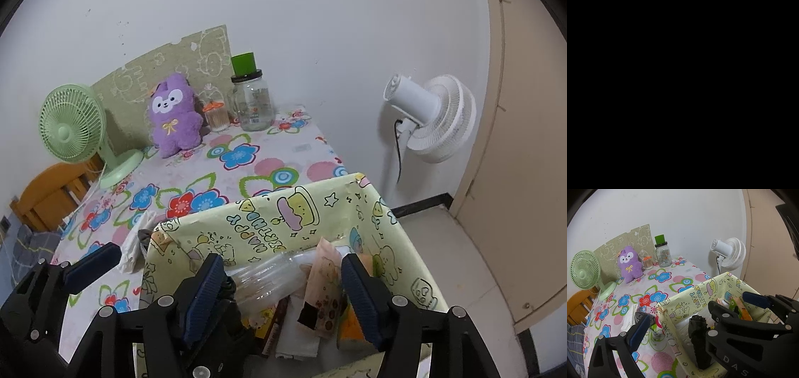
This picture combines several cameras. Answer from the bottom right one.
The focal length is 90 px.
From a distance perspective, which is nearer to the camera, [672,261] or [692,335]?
[692,335]

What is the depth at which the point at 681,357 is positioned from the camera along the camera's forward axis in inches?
3.45

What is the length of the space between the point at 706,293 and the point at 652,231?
1.733 feet

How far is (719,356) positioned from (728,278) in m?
0.203

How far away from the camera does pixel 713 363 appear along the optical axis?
0.132 metres

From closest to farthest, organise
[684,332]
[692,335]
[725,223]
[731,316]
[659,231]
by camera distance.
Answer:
1. [731,316]
2. [692,335]
3. [684,332]
4. [659,231]
5. [725,223]

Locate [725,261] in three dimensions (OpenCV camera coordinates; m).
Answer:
(0.325, -0.233, 0.620)

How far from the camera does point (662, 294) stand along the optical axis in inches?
12.86

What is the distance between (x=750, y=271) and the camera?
0.903 m

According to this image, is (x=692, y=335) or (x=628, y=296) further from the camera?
(x=628, y=296)

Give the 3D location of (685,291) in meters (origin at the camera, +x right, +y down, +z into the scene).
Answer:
(0.002, 0.002, 0.175)

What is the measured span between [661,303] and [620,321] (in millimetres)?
230

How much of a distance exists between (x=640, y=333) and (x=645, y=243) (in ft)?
1.875

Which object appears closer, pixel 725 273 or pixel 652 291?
pixel 725 273

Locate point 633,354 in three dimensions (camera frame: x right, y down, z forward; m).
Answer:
(-0.134, 0.171, 0.165)

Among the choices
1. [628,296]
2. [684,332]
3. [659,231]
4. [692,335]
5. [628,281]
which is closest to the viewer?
[692,335]

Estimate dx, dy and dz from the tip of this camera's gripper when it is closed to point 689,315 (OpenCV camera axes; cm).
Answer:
(1.4, 2.5, 8.2)

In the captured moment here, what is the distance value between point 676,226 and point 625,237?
1.142 feet

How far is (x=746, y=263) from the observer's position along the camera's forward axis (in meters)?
0.917

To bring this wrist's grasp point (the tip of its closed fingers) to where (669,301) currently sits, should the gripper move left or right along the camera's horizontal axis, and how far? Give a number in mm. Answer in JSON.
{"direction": "left", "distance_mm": 27}

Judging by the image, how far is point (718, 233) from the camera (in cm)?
64.9

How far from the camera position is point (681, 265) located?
0.484 metres

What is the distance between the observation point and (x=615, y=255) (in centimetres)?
42.5

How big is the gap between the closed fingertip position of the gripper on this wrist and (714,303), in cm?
5.1

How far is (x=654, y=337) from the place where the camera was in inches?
8.04

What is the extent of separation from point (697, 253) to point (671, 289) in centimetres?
49.1

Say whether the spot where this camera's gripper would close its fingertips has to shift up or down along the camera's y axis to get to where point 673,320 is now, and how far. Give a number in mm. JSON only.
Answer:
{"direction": "down", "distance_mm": 36}
